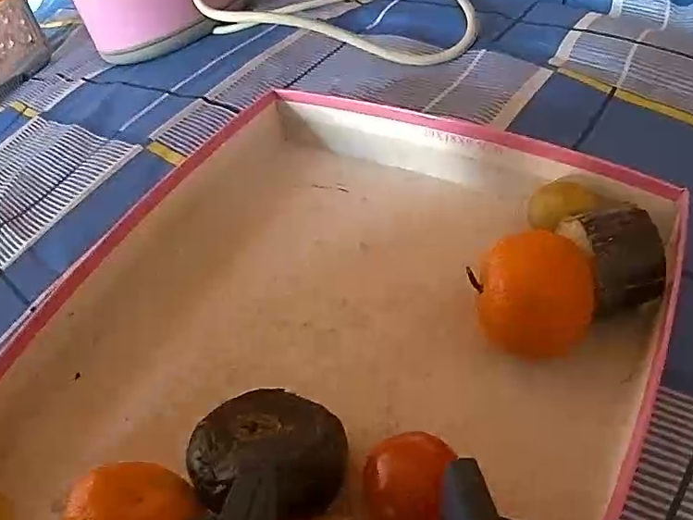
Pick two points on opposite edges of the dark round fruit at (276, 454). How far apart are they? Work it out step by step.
True span ~ 4.2 cm
Endpoints: (189, 441), (346, 465)
Span in pixels = sqrt((346 - 189)**2 + (465 - 441)**2) = 159 px
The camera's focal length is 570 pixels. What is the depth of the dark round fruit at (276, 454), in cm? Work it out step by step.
Distance from the camera = focal length * true span / span in pixels = 570 * 4.2 / 159 = 15.1 cm
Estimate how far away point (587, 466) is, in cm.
14.8
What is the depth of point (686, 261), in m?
0.19
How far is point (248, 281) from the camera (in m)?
0.21
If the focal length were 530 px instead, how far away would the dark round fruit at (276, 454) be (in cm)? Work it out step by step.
Distance from the camera = focal length * true span / span in pixels = 530 * 4.2 / 159 = 14.0 cm
